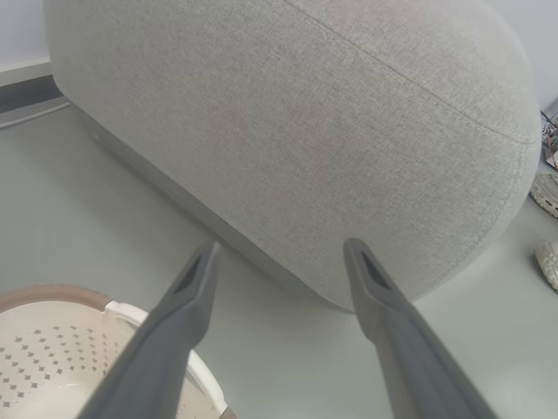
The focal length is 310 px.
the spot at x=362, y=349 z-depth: 432 mm.
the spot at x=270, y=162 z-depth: 280 mm.
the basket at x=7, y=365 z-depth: 238 mm.
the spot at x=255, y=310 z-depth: 424 mm.
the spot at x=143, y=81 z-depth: 316 mm.
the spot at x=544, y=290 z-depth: 624 mm.
